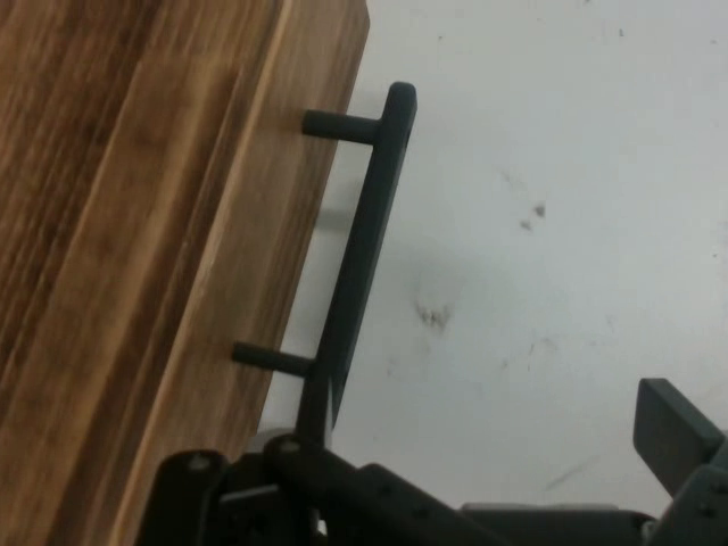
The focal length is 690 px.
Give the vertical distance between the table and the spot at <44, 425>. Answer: 13.5 centimeters
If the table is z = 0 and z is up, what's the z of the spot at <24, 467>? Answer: 13.5 centimeters
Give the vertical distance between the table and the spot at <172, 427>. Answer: 10.7 centimeters
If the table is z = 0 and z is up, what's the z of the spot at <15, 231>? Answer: 13.6 centimeters
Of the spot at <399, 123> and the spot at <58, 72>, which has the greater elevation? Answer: The spot at <58, 72>
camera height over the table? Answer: 37.6 centimeters
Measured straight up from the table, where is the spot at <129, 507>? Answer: 12.3 centimeters
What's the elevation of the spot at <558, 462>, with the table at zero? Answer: 0.0 centimeters
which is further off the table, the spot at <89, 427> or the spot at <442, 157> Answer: The spot at <89, 427>
